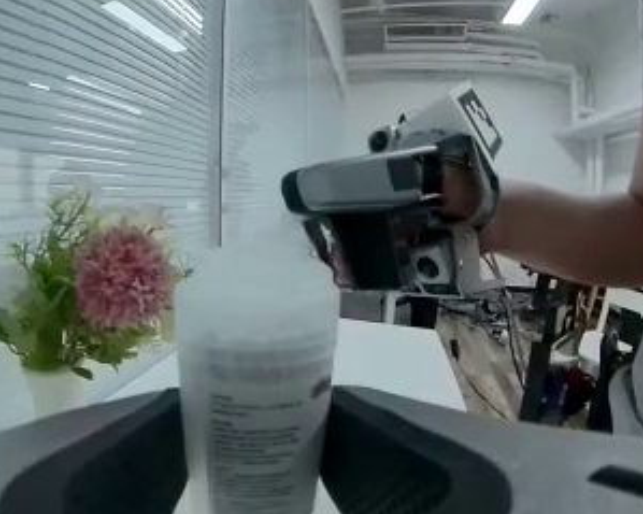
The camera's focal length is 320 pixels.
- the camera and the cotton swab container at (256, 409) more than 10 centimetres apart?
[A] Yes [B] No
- B
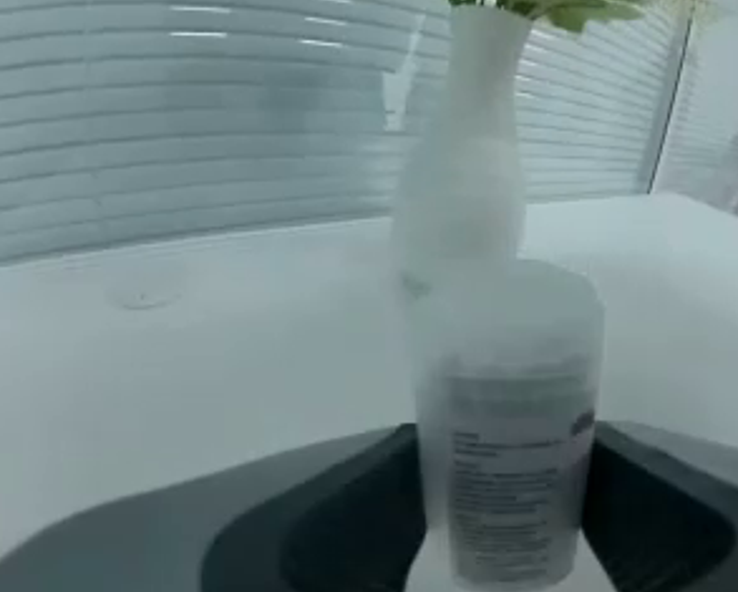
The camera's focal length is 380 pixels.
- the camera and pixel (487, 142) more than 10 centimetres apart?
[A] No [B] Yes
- B
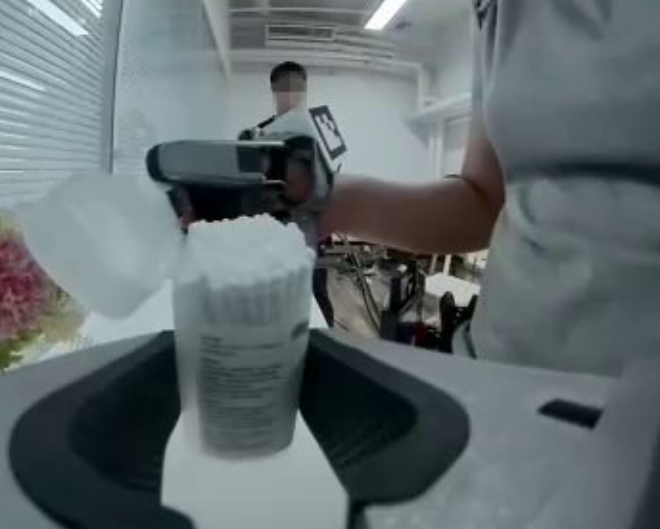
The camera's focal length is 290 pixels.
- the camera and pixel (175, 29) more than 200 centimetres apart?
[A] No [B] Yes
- A
